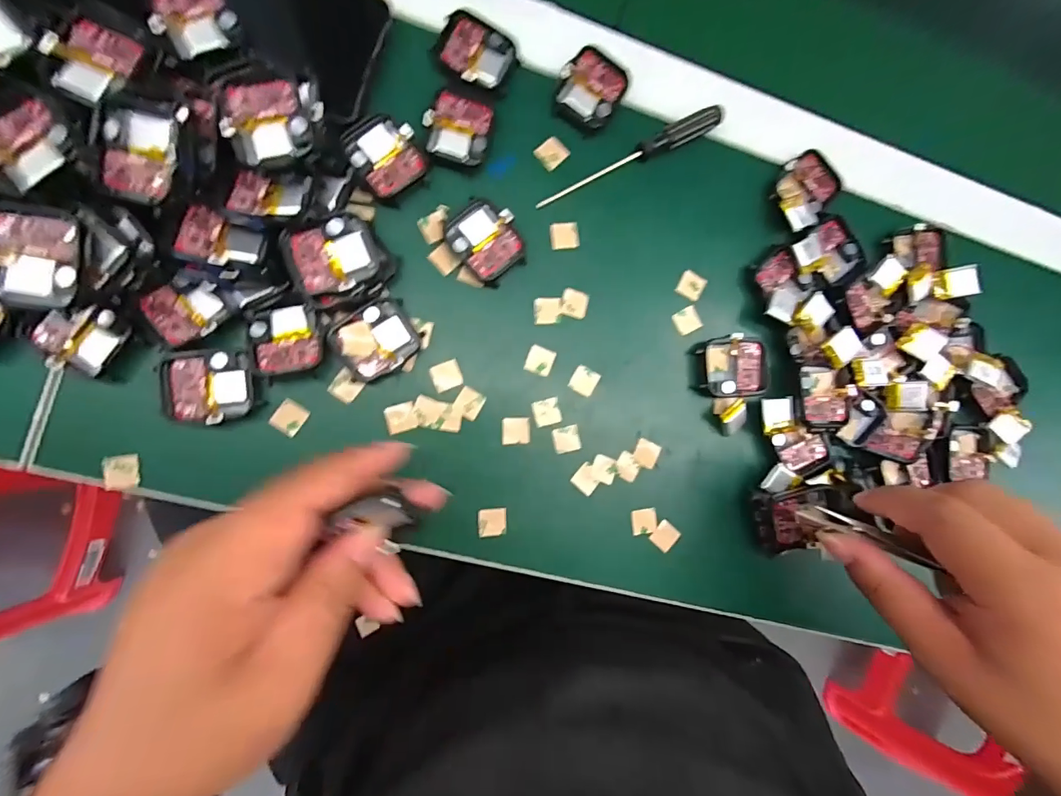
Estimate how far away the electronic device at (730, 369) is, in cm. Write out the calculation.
Endpoints: (693, 354), (765, 354)
Physical span ≈ 4.6 cm
Apparent span = 765 - 693 = 72 px
Focal length ≈ 460 px
Depth = focal length · physical span / apparent span = 460 · 4.6 / 72 = 29.4 cm
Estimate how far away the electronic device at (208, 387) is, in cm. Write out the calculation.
Endpoints: (160, 389), (256, 389)
Physical span ≈ 5.1 cm
Apparent span = 256 - 160 = 96 px
Depth = focal length · physical span / apparent span = 460 · 5.1 / 96 = 24.4 cm
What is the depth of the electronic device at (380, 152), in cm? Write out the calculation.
Endpoints: (364, 119), (408, 189)
Physical span ≈ 4.6 cm
Apparent span = √((408 - 364)² + (189 - 119)²) = 83 px
Depth = focal length · physical span / apparent span = 460 · 4.6 / 83 = 25.5 cm
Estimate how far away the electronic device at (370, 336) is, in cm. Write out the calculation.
Endpoints: (343, 364), (409, 318)
Physical span ≈ 4.5 cm
Apparent span = √((409 - 343)² + (364 - 318)²) = 80 px
Depth = focal length · physical span / apparent span = 460 · 4.5 / 80 = 25.9 cm
